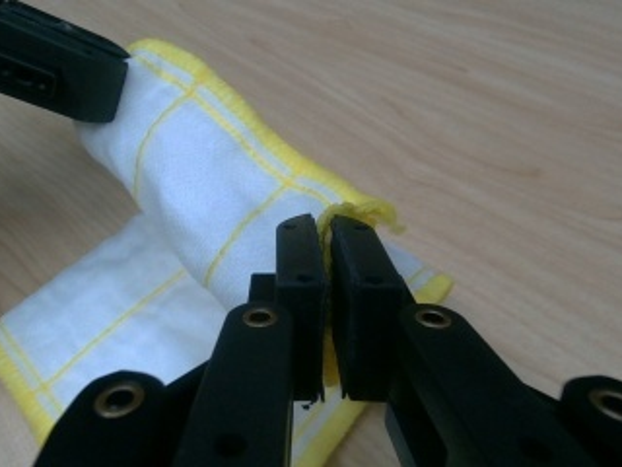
From where the picture was taken, the yellow hem seen at (360, 209) is about 102 mm away.
The cloth seen at (189, 166) appears at a camera distance of 132 mm.
Measured from the camera, the farther of the point at (20, 90) and the point at (399, 20) is the point at (399, 20).
Looking at the point at (302, 446) and the point at (428, 312), what sits nearer the lens is the point at (428, 312).
The point at (24, 392) appears at a camera distance of 156 mm.
